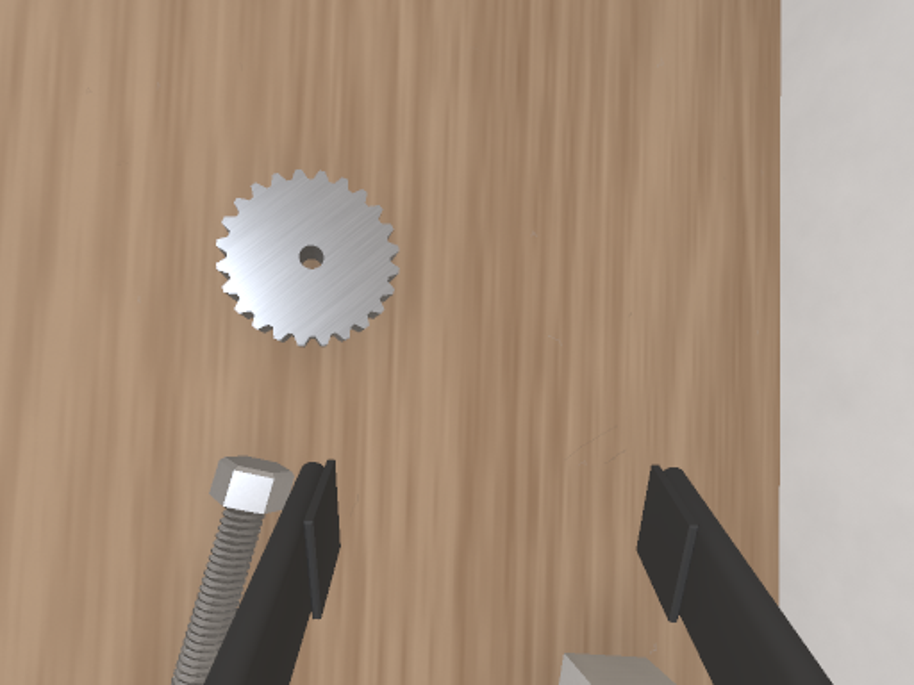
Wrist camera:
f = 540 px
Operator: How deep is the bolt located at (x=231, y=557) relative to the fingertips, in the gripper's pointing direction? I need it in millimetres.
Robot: 28
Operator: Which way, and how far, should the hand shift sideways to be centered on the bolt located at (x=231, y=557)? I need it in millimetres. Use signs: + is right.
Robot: -70
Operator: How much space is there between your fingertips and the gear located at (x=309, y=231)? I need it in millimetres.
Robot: 91
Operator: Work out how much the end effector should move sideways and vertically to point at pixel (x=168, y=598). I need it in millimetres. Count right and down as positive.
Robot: -92, 56
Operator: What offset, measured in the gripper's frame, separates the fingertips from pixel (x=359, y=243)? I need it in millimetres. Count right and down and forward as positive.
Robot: -34, -43, 64
